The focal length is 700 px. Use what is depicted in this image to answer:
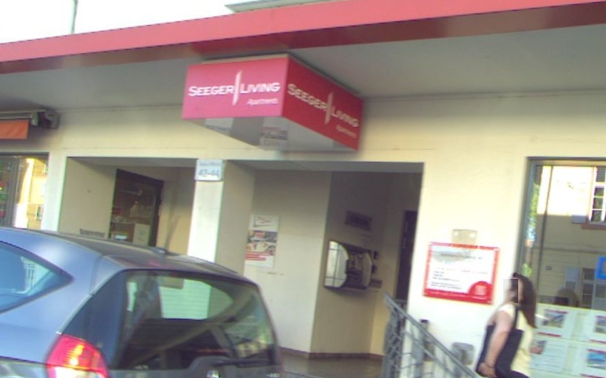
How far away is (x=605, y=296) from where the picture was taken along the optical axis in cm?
1073

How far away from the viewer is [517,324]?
5068mm

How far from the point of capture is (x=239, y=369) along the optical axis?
3780mm

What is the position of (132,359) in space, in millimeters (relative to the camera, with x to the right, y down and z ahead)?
(-779, 755, 3271)

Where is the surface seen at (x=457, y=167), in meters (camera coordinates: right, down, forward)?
(1.46, -0.20, 6.59)

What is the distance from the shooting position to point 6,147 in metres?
11.1

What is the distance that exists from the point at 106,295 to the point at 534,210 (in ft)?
14.2

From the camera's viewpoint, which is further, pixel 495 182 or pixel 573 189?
pixel 573 189

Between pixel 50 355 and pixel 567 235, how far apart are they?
8.08 meters

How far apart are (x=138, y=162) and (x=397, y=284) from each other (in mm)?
4198

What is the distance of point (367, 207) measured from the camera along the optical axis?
35.2 feet

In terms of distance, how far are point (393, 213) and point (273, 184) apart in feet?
6.49

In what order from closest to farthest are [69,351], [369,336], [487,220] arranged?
[69,351]
[487,220]
[369,336]

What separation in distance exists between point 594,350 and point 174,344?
3.97m

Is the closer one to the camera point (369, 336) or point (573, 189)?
point (573, 189)

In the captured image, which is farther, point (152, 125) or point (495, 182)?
point (152, 125)

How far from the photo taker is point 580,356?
5.94 m

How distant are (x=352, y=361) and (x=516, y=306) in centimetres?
539

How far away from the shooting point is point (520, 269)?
19.9 feet

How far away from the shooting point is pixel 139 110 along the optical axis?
31.0 feet

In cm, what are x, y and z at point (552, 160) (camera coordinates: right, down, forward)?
(221, -26, 612)

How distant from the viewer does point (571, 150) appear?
597 cm

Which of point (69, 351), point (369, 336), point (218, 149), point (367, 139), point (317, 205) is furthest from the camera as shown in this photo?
point (369, 336)
